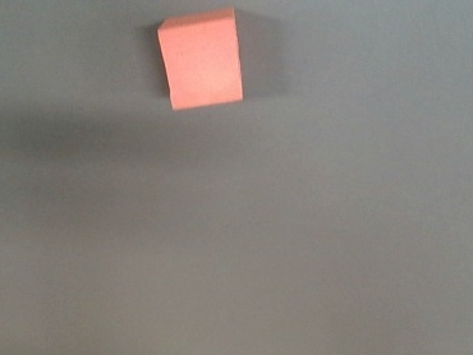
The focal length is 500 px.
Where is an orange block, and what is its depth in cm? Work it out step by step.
Pixel: (200, 44)
Edges: (165, 64), (238, 53)
Size in the image = sqrt((238 - 165)**2 + (64 - 53)**2) = 74 px
Physical size ~ 5.8 cm
Distance from the camera = focal length * physical size / size in the image = 500 * 5.8 / 74 = 39.2 cm
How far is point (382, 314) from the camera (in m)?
0.589
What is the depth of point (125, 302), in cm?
60.2
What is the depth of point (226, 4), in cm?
41.9
